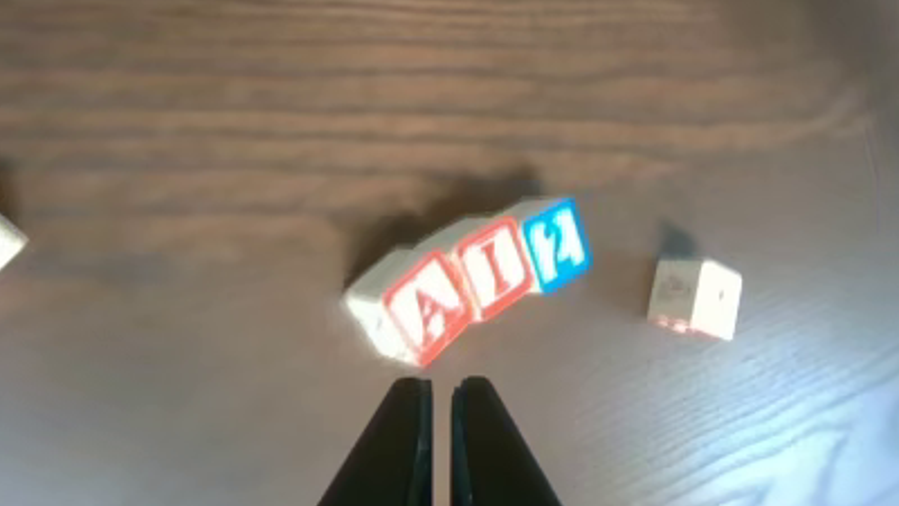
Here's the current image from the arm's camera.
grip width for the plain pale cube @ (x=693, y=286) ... 39mm
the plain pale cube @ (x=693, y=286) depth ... 341mm
